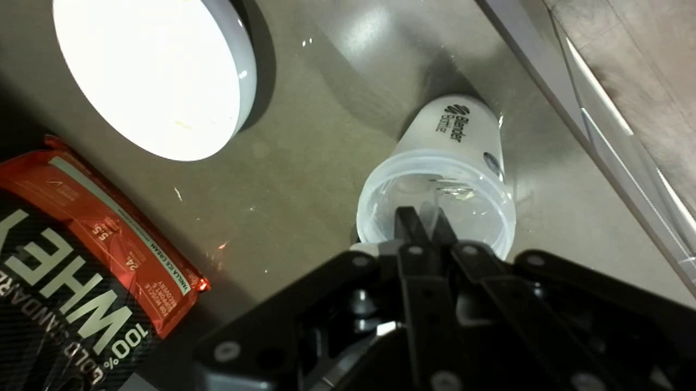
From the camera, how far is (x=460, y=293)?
118mm

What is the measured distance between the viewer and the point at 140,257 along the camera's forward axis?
486 millimetres

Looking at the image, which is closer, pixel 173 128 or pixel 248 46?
pixel 248 46

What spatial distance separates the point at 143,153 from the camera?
46.2 centimetres

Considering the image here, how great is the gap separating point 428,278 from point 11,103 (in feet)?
1.965

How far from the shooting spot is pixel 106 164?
0.494m

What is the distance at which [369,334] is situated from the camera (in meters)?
0.123

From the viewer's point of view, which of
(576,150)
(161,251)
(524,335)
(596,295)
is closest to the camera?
(524,335)

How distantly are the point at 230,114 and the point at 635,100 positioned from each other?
112.3 centimetres

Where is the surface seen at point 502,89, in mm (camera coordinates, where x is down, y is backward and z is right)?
(-80, -299, 113)

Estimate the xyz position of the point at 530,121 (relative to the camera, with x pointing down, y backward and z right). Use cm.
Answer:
(-5.7, -30.4, 13.7)

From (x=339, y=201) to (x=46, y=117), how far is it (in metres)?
0.379

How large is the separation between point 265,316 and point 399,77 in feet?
0.864

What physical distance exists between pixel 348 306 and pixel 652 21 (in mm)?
1179

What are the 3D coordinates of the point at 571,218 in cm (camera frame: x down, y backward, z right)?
(1.9, -33.3, 18.4)

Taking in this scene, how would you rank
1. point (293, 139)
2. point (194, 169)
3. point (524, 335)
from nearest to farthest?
point (524, 335) → point (293, 139) → point (194, 169)

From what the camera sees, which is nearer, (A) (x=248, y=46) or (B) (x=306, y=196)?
(A) (x=248, y=46)

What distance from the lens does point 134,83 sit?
12.99 inches

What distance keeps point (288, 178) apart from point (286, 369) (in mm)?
335

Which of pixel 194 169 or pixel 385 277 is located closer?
pixel 385 277

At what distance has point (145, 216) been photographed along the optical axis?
519mm

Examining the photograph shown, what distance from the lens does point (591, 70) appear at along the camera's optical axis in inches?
40.65

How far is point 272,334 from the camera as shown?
9.0 cm
